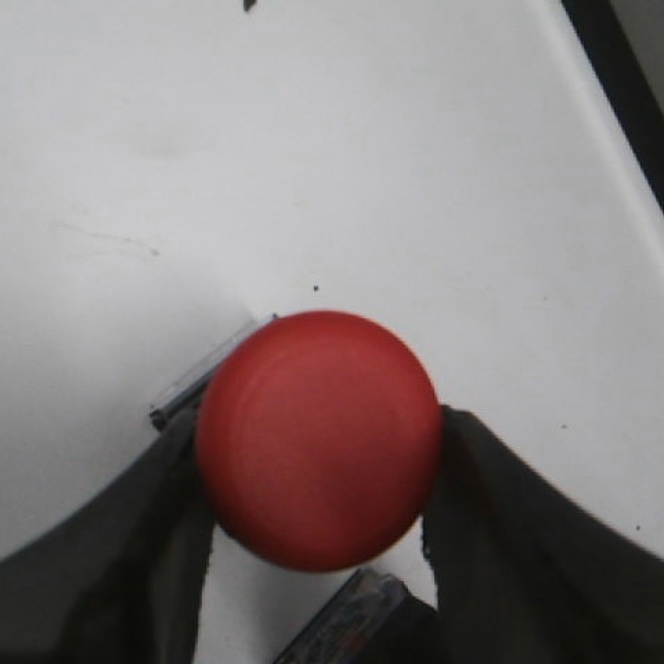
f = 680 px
* **width (the red button) (cm):** 3.8
* **estimated depth of the red button (cm):** 10.3
